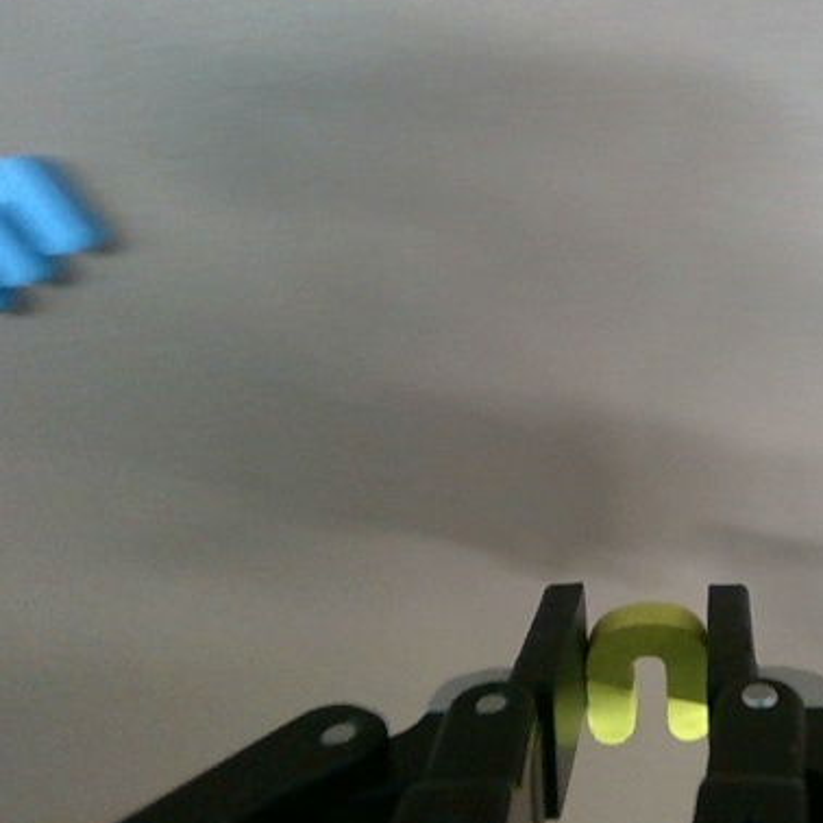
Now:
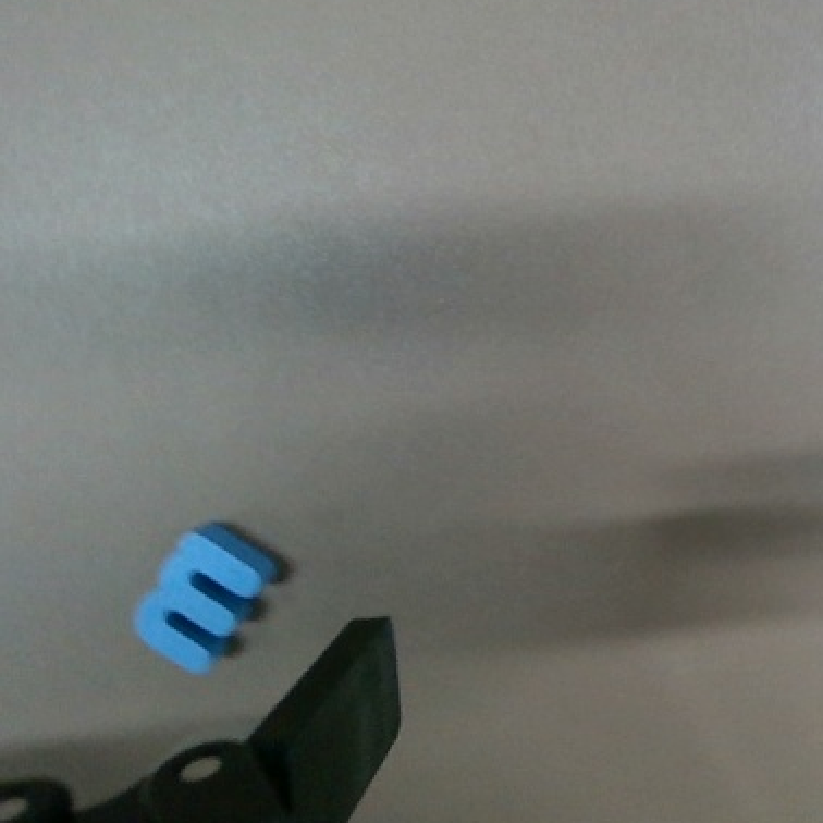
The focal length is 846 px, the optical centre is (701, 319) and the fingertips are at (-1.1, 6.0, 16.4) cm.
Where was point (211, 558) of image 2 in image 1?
[27, 195]
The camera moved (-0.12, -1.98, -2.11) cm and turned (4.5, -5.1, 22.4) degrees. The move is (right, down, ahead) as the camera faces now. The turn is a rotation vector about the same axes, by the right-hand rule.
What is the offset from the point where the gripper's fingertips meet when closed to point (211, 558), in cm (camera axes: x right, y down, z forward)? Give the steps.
In image 1: (27, 195)
Lens distortion: small
Without the rotation = (27, 195) rotated by (-4.5, 5.1, -22.4) degrees = (155, 502)
Shift in x = 155 − 211 = -56 px
Pixels from centre = 155 − 701 = -546 px
Depth = (focal length × move right − pixels from centre × move ahead) / shift = (846 × (-0.12) − (-546) × (-2.11)) / (-56) = (-101.52 − 1152.06) / (-56) = -1253.58 / (-56) = 22.4 cm
Right of the camera ≈ -13.2 cm
Down from the camera ≈ 6.4 cm
Offset = (right, down, depth) − fingertips = (-13.2, 6.4, 22.4) − (-1.1, 6.0, 16.4) = (-12.1, 0.4, 6.0) cm
Between the fingers? no
